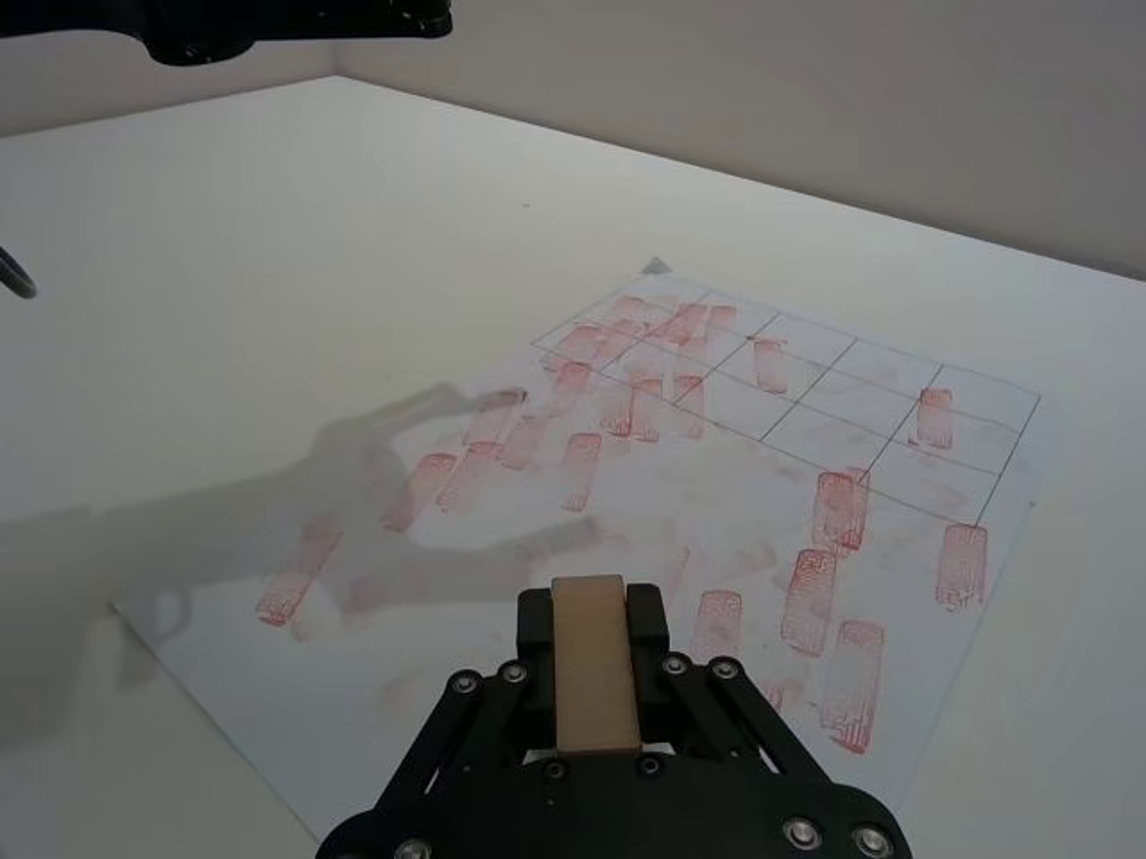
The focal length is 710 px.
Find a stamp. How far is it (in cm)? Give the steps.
Pixel: (856, 657)
Endpoints: (825, 681), (878, 690)
Apparent size = √((878 - 825)² + (690 - 681)²) = 54 px
Actual size ≈ 1.4 cm
Depth = focal length × actual size / apparent size = 710 × 1.4 / 54 = 18.4 cm
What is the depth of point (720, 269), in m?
0.379
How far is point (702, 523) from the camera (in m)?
0.235
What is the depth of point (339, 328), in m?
0.340
